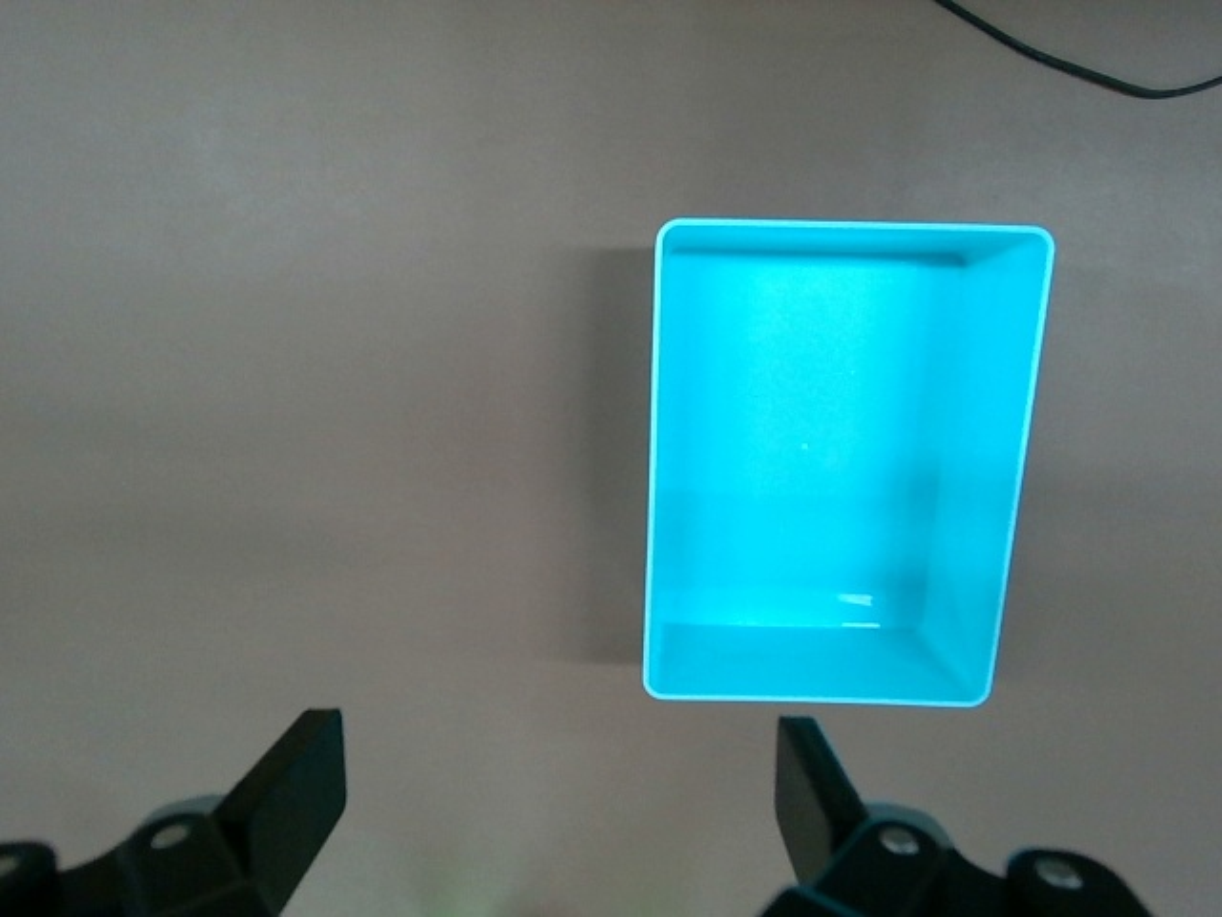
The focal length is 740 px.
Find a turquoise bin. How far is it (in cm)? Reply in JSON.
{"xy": [846, 367], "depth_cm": 55.8}
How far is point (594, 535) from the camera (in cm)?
59.5
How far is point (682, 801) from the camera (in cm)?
64.7
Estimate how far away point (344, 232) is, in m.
0.547
